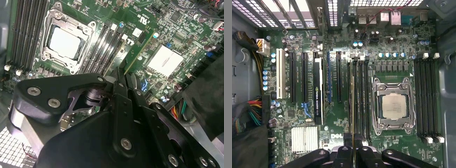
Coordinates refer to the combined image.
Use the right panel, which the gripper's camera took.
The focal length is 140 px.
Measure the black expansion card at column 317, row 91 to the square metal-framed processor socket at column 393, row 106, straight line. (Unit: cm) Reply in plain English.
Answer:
The estimated distance from the square metal-framed processor socket at column 393, row 106 to the black expansion card at column 317, row 91 is 14.1 cm.
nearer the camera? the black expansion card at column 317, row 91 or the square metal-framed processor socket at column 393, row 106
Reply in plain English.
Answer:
Of the square metal-framed processor socket at column 393, row 106 and the black expansion card at column 317, row 91, the one nearer the lens is the black expansion card.
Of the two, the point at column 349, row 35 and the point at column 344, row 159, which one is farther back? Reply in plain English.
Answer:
Looking at the point at column 349, row 35 and the point at column 344, row 159, the one further back is the point at column 349, row 35.
